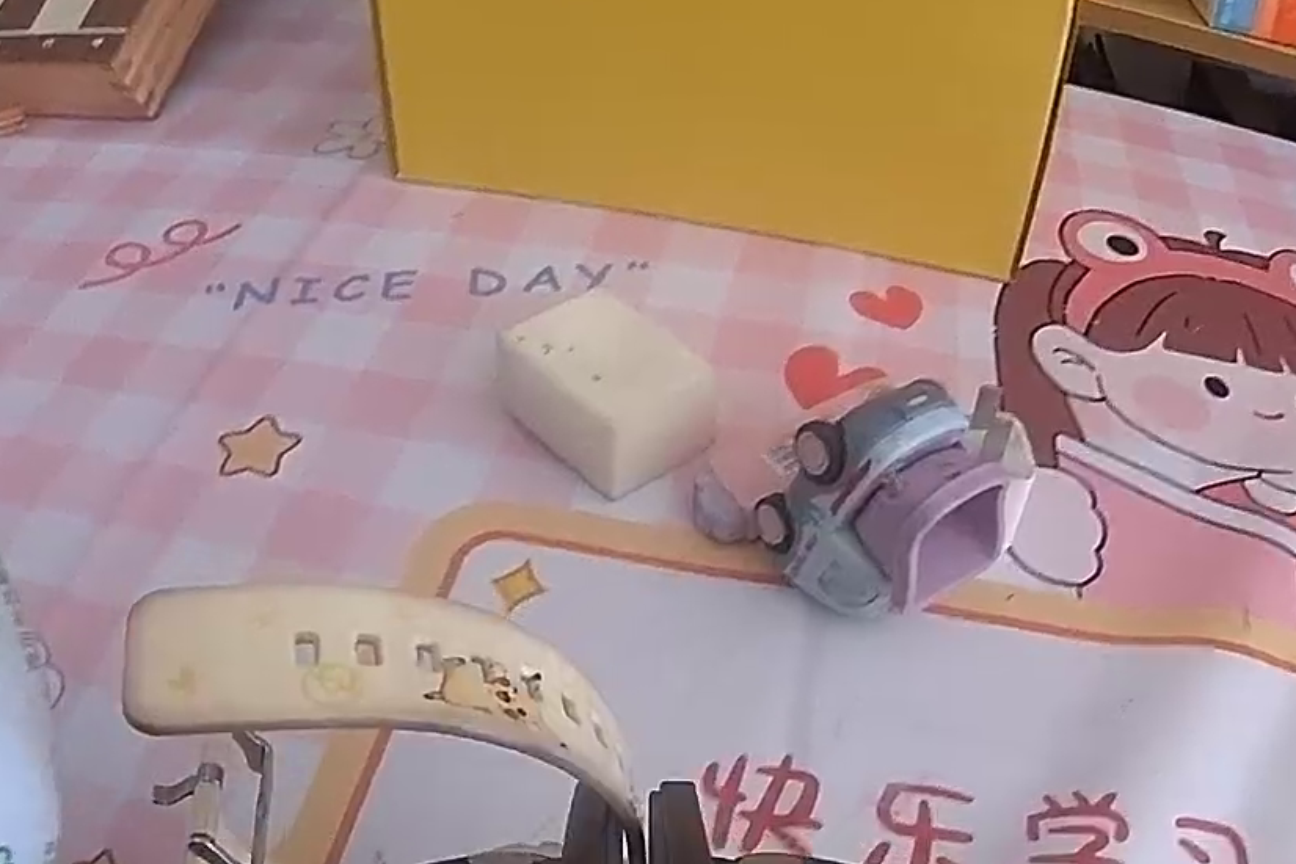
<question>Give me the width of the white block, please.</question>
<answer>approx. 6.3 centimeters</answer>
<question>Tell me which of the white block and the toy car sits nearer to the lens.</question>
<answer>the toy car</answer>
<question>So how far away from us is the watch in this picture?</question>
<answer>approx. 11.3 centimeters</answer>
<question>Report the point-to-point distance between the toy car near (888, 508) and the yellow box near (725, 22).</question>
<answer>approx. 18.6 centimeters</answer>
